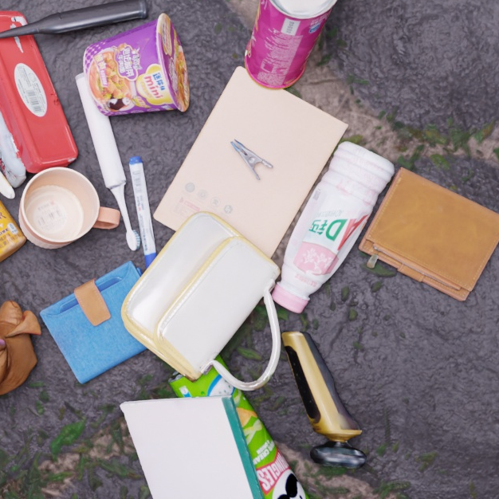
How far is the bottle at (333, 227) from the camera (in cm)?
82.6
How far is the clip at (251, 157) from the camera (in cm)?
84.7
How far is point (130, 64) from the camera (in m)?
0.786
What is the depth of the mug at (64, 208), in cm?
84.1
